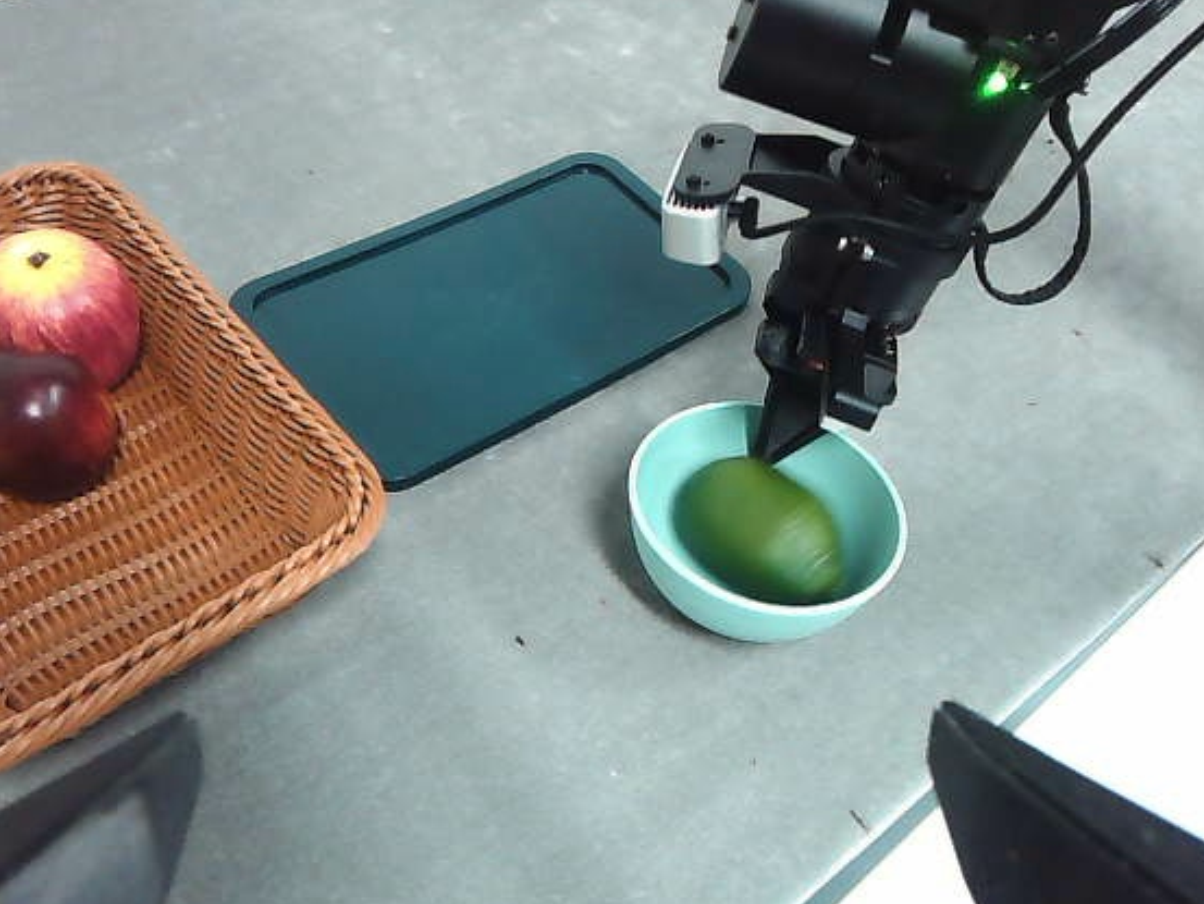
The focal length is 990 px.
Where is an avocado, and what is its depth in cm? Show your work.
Pixel: (760, 530)
Endpoints: (682, 490), (841, 577)
Span in pixels = √((841 - 682)² + (577 - 490)²) = 181 px
Real span ≈ 7.9 cm
Depth = focal length · real span / span in pixels = 990 · 7.9 / 181 = 43.2 cm
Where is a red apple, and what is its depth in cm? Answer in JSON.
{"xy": [59, 301], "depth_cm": 43.8}
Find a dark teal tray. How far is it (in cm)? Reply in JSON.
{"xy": [490, 301], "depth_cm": 56.1}
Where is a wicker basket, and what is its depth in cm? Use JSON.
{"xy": [273, 521], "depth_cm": 45.1}
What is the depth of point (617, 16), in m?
0.762
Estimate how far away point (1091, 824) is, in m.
0.090
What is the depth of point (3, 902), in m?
0.086
